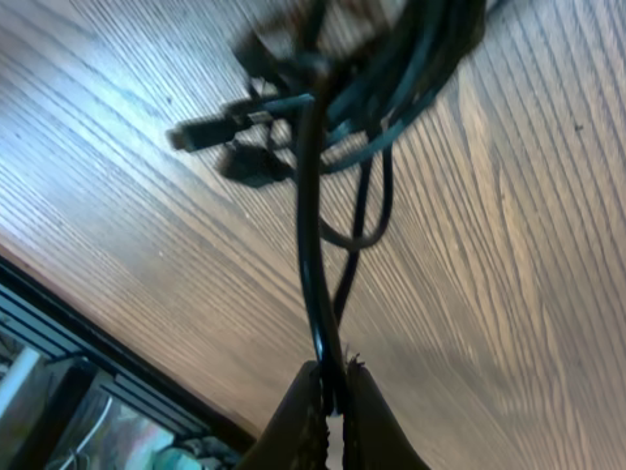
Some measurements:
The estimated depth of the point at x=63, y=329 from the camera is 39 cm.
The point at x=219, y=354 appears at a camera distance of 41 cm.
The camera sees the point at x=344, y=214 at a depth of 28 cm.
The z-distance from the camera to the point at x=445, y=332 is 35 cm.
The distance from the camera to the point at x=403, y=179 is 26 cm.
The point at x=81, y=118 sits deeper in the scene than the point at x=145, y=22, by 4 cm.
